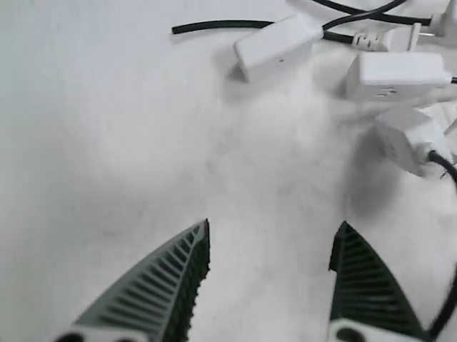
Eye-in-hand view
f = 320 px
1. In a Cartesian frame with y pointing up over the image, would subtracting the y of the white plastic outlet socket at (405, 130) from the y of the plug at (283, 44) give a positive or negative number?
positive
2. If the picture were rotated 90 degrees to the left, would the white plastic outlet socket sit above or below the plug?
above
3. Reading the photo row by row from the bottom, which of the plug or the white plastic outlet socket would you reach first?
the white plastic outlet socket
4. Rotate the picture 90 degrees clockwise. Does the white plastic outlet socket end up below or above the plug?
below
